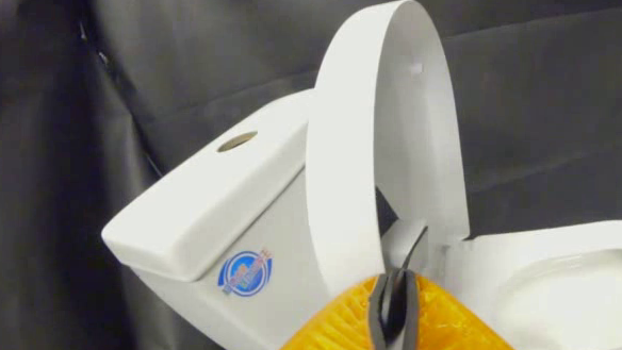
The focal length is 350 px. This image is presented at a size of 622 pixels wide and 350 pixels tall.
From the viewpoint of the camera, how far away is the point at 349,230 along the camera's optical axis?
5.50 inches

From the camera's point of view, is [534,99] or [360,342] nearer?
[360,342]

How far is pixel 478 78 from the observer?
1.999 ft

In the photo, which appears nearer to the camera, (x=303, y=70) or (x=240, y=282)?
(x=240, y=282)

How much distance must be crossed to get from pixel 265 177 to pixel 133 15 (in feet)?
2.03

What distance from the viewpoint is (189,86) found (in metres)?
0.68

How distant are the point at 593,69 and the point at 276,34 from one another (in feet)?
2.29

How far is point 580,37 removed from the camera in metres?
0.52

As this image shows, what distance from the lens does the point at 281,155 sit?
30.4 cm

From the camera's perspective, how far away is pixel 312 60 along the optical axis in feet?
2.12

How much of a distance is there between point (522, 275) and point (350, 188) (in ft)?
1.46

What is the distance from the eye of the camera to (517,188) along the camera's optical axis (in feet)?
2.34

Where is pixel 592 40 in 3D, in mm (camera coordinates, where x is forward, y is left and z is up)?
(519, -594, 334)

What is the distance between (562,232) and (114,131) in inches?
33.13

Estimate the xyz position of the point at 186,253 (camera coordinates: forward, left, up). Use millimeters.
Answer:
(219, 85, -60)

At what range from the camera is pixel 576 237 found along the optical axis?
1.364 feet

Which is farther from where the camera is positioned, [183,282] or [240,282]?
[240,282]

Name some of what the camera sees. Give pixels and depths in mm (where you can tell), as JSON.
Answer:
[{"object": "cistern", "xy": [212, 196], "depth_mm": 252}, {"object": "bowl", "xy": [595, 297]}, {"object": "toilet lid", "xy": [379, 133]}]
